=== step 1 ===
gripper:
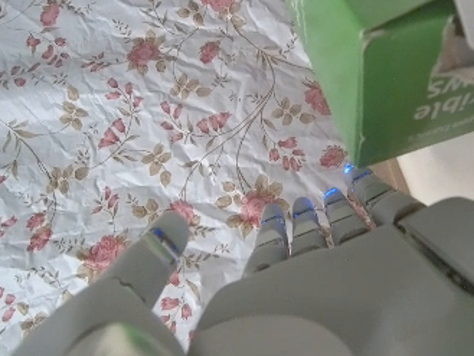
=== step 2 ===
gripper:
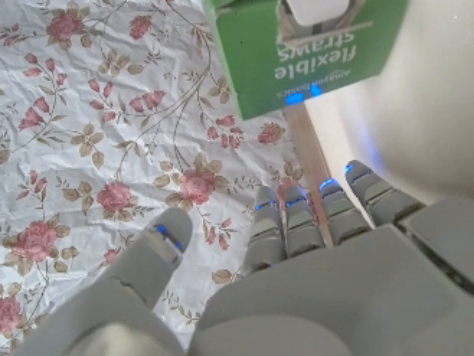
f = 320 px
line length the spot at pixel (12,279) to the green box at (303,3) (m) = 0.59
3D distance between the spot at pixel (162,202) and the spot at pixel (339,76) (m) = 0.45
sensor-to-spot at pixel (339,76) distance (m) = 0.12
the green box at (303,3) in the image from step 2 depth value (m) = 0.09
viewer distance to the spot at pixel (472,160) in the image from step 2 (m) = 0.09
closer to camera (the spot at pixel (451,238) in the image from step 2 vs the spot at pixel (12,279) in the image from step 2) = spot at pixel (451,238) in the image from step 2
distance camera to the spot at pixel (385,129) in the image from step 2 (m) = 0.14
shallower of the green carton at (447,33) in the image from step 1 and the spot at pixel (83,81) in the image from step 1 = green carton at (447,33) in the image from step 1
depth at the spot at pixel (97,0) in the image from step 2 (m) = 0.59
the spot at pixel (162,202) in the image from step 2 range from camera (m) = 0.53
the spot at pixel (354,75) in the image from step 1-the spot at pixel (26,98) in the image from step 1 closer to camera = spot at pixel (354,75) in the image from step 1
